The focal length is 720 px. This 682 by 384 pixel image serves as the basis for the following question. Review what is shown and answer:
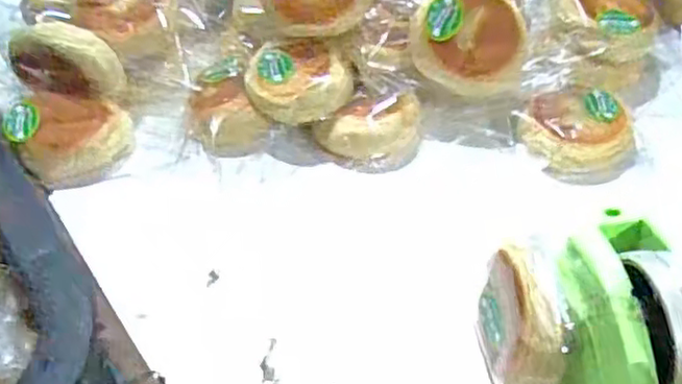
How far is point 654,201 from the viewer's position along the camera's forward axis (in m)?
0.579

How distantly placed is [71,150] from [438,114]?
1.020 feet

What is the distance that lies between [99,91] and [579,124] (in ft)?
1.332

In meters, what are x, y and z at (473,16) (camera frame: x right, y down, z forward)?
(0.111, -0.146, 0.594)

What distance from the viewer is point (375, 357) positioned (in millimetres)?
491

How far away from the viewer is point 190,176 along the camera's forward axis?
60.9 cm

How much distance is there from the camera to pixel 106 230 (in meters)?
0.561

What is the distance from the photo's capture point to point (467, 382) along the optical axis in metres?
0.474

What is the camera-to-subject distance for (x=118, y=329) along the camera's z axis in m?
0.496

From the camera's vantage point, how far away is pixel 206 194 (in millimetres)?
598

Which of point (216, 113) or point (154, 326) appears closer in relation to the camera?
point (154, 326)

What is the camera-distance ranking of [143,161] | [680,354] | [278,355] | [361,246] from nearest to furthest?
[680,354] → [278,355] → [361,246] → [143,161]

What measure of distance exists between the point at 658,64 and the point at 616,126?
111 millimetres

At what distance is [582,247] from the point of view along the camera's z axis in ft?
1.393

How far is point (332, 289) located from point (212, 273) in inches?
3.62

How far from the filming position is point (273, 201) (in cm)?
58.9

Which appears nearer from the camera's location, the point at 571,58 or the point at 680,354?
the point at 680,354

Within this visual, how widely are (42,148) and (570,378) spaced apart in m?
0.434

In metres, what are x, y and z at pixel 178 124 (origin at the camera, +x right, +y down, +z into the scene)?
(-0.142, -0.059, 0.627)

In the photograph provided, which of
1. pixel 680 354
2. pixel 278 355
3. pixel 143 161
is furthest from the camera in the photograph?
pixel 143 161

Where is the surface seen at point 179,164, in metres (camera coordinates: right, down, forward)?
(-0.139, -0.024, 0.617)

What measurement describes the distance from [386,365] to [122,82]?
0.328 m

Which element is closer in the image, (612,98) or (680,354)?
(680,354)
